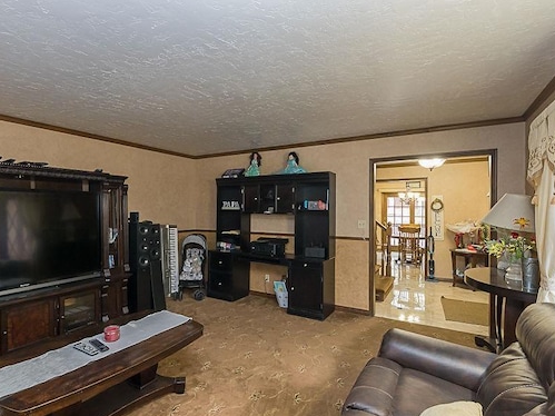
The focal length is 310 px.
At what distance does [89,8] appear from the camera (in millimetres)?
1568

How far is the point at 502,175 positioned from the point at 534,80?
1.41 metres

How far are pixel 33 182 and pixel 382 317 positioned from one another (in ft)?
15.4

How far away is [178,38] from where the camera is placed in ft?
6.19

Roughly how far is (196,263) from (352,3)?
442 centimetres

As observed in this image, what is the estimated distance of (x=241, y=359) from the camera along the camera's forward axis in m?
3.01

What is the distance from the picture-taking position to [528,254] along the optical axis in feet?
9.36

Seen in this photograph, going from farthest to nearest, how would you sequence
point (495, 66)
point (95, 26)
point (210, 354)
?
1. point (210, 354)
2. point (495, 66)
3. point (95, 26)

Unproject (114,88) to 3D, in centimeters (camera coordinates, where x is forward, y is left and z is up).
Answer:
(260, 142, 103)

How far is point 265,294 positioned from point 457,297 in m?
3.29

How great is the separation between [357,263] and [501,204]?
6.33 ft

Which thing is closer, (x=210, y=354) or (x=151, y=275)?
(x=210, y=354)

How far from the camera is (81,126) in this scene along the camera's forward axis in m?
3.69

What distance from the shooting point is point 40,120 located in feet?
11.2

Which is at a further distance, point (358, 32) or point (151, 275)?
point (151, 275)

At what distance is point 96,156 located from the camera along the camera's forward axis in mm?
4173

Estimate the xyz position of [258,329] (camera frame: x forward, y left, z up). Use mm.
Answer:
(3813, 247, -1498)

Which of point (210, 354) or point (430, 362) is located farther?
point (210, 354)

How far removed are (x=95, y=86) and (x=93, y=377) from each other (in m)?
2.23

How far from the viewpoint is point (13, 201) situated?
9.42 feet

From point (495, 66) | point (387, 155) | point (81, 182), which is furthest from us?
point (387, 155)

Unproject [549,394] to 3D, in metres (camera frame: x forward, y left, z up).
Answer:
(1.13, -0.91, -0.63)

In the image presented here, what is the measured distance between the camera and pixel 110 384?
5.83ft
